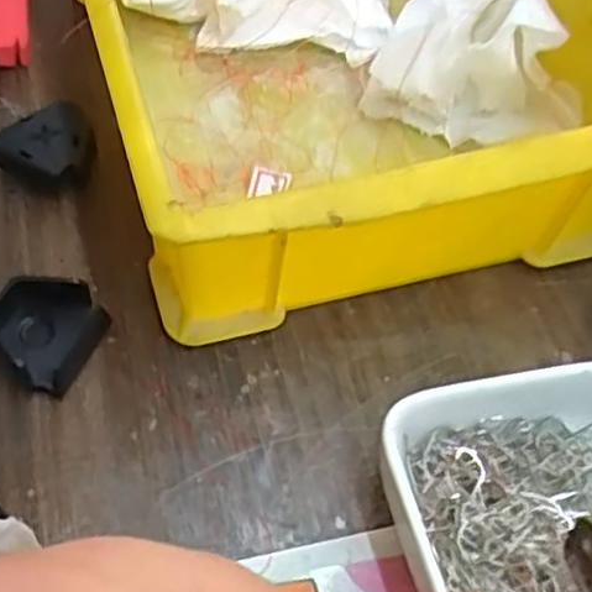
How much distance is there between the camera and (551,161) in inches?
9.52

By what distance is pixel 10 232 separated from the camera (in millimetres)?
302

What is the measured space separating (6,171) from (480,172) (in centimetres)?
18.3

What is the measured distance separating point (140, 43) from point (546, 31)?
0.171 meters

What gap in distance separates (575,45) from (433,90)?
5.0 centimetres

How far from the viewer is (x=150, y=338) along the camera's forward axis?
0.283 metres

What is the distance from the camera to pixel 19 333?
27.8cm

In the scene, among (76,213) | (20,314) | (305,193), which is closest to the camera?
(305,193)

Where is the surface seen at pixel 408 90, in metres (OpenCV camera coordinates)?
(0.040, -0.079, 0.314)

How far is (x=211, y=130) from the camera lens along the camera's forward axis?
337mm

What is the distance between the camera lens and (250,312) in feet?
0.921

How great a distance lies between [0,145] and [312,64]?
0.139 m

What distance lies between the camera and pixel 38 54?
14.33 inches

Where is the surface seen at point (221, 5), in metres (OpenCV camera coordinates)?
(-0.033, -0.123, 0.334)

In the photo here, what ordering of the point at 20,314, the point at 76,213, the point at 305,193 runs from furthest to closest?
1. the point at 76,213
2. the point at 20,314
3. the point at 305,193

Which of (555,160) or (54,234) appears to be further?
(54,234)

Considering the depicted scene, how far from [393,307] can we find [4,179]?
0.531 ft

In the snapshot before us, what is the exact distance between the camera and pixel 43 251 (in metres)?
0.298

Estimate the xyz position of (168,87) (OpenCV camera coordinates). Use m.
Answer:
(-0.056, -0.091, 0.341)

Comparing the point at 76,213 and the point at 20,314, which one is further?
the point at 76,213

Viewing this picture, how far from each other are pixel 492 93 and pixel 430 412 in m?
0.141

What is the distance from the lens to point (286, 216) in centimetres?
22.5

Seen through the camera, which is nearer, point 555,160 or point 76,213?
point 555,160
